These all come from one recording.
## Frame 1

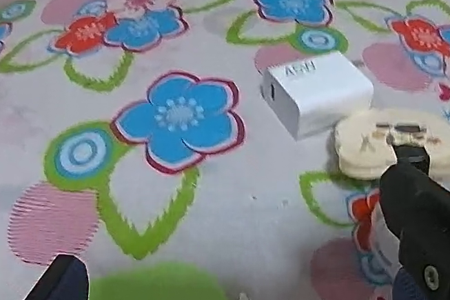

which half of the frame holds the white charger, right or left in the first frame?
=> Right.
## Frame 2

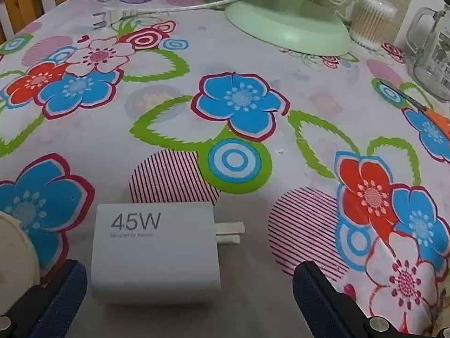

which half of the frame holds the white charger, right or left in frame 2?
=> Left.
